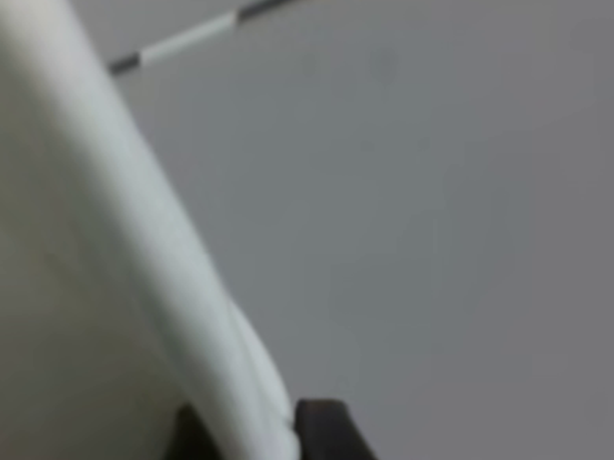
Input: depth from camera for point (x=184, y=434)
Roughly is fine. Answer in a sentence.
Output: In this image, the depth of point (x=184, y=434) is roughly 4 in.
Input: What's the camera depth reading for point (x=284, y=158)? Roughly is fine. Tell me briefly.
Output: Point (x=284, y=158) is at a depth of 14 in.
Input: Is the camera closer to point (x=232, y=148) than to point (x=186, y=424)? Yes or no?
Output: no
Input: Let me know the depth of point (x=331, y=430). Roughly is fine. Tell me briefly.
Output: Point (x=331, y=430) has a depth from the camera of 4 in.
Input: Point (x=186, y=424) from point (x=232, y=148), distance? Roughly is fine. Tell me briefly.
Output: Going straight from point (x=186, y=424) to point (x=232, y=148) covers 10 in.
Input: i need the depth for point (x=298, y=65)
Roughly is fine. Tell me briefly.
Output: The depth at point (x=298, y=65) is 15 in.
